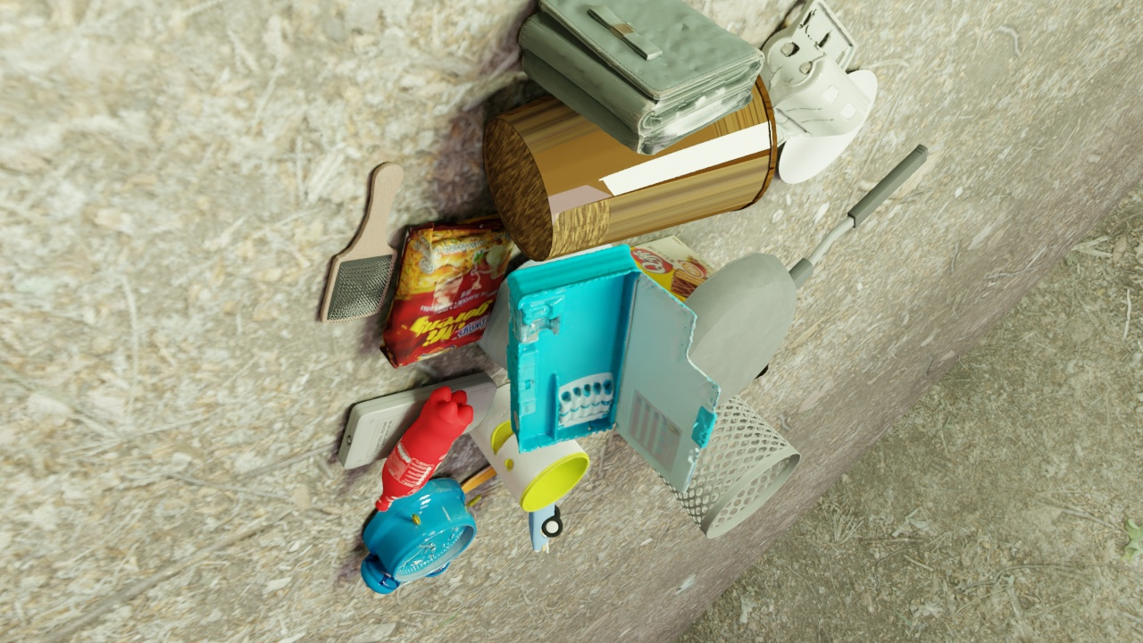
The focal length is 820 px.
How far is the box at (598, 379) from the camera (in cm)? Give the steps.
Opposite edges: (514, 272), (684, 490)
Actual span across the view: about 21.7 cm
Span in the image = sqrt((684 - 514)^2 + (490 - 272)^2) = 276 px
Distance = focal length * actual span / span in the image = 820 * 21.7 / 276 = 64.5 cm
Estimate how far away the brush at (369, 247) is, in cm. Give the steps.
Opposite edges: (389, 162), (347, 321)
Actual span across the view: about 11.3 cm
Span in the image = sqrt((389 - 347)^2 + (321 - 162)^2) = 164 px
Distance = focal length * actual span / span in the image = 820 * 11.3 / 164 = 56.5 cm
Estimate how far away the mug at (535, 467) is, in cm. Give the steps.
Opposite edges: (484, 417), (571, 490)
Actual span across the view: about 11.4 cm
Span in the image = sqrt((571 - 484)^2 + (490 - 417)^2) = 114 px
Distance = focal length * actual span / span in the image = 820 * 11.4 / 114 = 82.0 cm
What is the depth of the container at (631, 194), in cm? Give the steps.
Opposite edges: (491, 192), (774, 122)
Actual span across the view: about 20.5 cm
Span in the image = sqrt((774 - 491)^2 + (192 - 122)^2) = 292 px
Distance = focal length * actual span / span in the image = 820 * 20.5 / 292 = 57.6 cm
